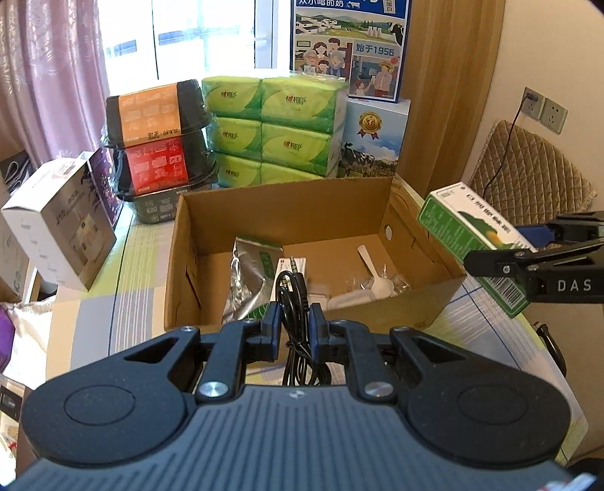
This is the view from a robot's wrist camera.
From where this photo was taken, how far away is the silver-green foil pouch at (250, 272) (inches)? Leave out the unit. 15.3
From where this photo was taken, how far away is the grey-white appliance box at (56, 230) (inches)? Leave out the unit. 11.8
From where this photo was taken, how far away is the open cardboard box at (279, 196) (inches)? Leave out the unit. 16.3
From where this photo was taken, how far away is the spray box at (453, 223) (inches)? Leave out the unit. 7.4
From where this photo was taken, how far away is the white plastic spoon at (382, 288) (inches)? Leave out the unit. 15.1
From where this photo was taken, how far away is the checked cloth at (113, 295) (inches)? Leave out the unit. 15.3
